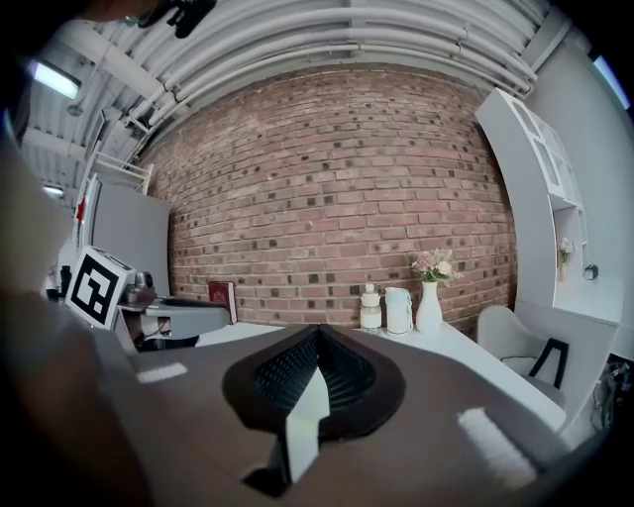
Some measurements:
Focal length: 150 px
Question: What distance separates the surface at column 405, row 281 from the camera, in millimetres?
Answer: approximately 592 mm

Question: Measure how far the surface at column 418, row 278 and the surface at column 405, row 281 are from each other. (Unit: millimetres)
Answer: approximately 62 mm

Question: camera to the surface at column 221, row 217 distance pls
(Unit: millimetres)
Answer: approximately 738 mm

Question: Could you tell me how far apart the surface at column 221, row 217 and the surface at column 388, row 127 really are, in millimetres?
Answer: approximately 1031 mm

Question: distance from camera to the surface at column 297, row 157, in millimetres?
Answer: approximately 681 mm

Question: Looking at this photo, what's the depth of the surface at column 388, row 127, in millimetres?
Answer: approximately 614 mm

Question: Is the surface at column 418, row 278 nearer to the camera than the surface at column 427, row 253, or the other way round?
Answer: the surface at column 427, row 253

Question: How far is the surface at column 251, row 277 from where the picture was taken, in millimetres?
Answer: approximately 699 mm

